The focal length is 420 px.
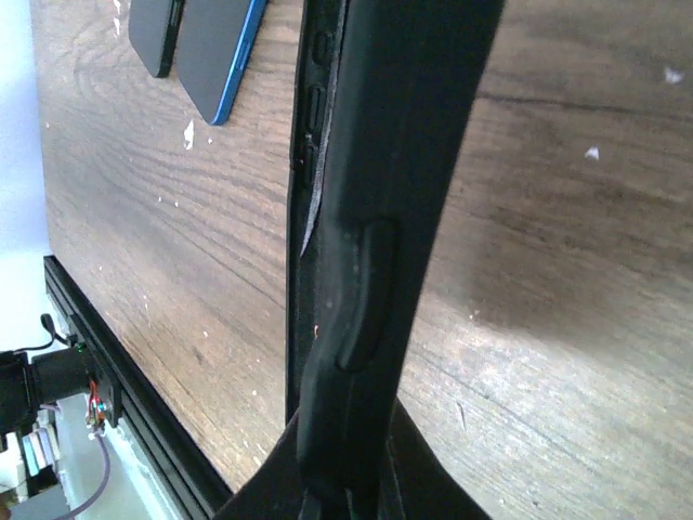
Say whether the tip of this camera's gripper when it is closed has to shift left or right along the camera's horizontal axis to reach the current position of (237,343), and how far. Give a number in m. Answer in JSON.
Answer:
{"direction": "left", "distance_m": 0.074}

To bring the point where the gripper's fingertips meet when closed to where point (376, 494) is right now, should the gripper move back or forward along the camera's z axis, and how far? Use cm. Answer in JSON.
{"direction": "back", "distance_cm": 3.4}

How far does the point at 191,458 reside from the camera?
0.388m

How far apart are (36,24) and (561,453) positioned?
0.763m

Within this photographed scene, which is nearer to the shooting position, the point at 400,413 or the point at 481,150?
the point at 400,413

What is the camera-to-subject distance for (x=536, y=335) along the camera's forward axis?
0.141 m

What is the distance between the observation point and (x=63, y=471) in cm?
88.3

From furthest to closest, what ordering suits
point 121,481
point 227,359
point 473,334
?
1. point 121,481
2. point 227,359
3. point 473,334

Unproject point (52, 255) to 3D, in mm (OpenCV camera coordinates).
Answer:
(-533, -9, 764)

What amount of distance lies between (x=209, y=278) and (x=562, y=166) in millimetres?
244

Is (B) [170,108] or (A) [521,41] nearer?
(A) [521,41]

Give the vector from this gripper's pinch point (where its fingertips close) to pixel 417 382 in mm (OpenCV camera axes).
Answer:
(30, 18, 85)

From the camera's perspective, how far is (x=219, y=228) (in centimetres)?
28.5

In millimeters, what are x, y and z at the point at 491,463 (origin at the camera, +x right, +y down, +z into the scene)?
(56, 77, 160)

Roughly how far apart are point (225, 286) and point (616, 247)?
23.3 cm

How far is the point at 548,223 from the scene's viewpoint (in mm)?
134

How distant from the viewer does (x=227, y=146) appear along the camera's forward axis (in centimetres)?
26.4

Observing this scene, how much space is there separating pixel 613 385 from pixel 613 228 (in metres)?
0.047

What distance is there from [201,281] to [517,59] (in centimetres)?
25.4

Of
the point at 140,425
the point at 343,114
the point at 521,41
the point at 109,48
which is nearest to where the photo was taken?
the point at 343,114

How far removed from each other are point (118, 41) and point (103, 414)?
0.440 m

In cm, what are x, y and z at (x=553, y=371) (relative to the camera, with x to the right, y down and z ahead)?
(6.9, 3.7, 13.9)

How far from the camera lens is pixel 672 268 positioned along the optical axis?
0.113 metres

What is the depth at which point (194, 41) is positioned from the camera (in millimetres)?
263

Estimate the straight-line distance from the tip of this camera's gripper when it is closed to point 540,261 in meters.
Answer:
0.083

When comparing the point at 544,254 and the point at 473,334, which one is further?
the point at 473,334

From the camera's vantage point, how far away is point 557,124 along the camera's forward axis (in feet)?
0.422
